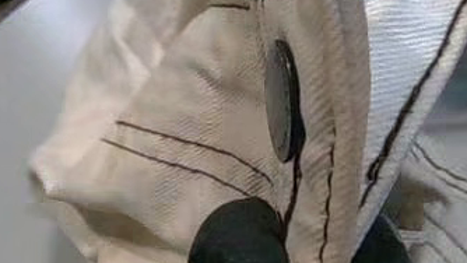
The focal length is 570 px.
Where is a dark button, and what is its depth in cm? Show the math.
Pixel: (292, 141)
Endpoints: (275, 41), (290, 159)
Apparent size = sqrt((290 - 275)^2 + (159 - 41)^2) = 119 px
True size: about 1.6 cm
Distance = focal length * true size / apparent size = 570 * 1.6 / 119 = 7.7 cm
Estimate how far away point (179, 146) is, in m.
0.139
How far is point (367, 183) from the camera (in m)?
0.065
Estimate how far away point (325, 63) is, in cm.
6.5
